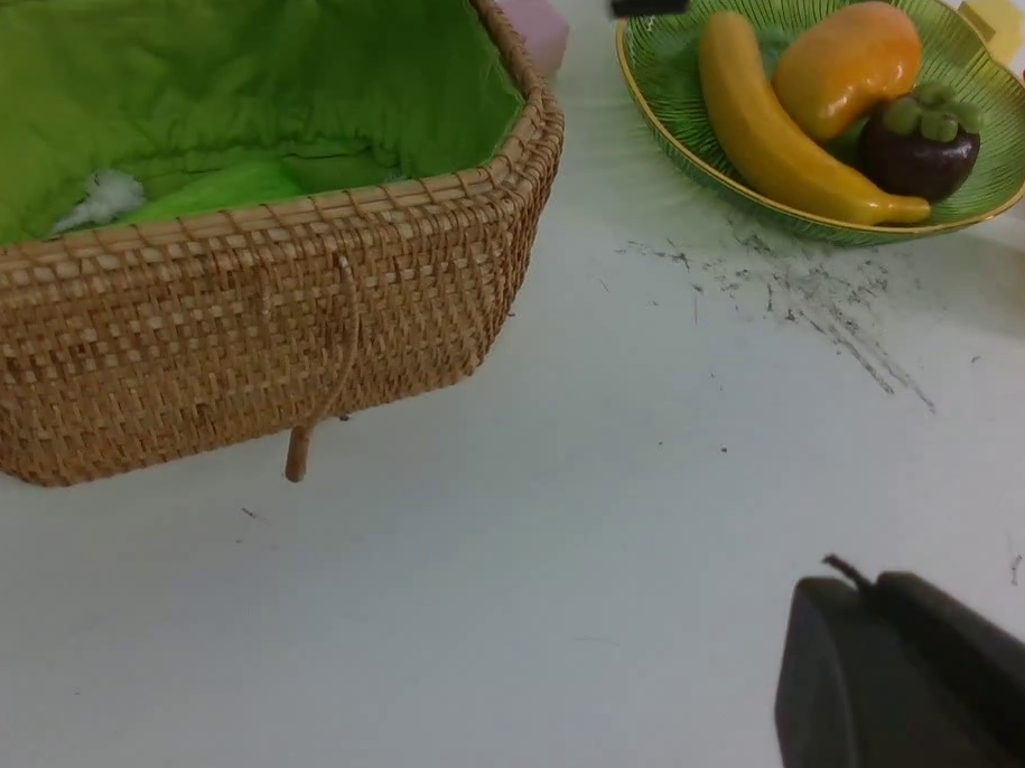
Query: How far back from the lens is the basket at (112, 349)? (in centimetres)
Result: 35.1 centimetres.
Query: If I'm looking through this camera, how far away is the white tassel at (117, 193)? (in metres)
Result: 0.448 metres.
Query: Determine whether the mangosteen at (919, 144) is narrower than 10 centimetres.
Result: Yes.
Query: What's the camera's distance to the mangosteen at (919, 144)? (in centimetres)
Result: 52.4 centimetres.
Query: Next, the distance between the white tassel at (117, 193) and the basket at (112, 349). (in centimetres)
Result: 12.5 centimetres.
